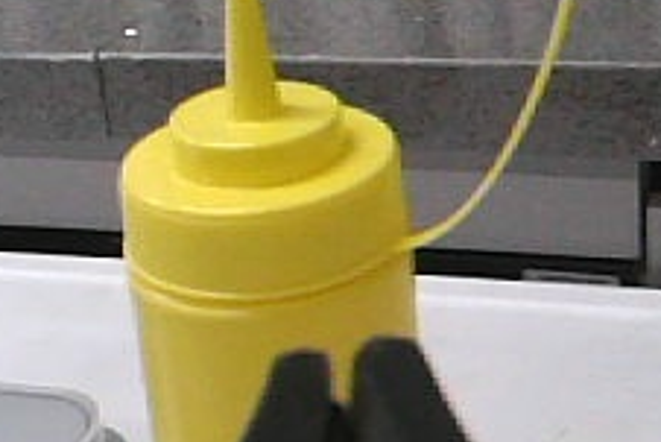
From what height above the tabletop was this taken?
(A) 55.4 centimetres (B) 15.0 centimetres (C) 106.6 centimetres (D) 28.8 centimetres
(D)
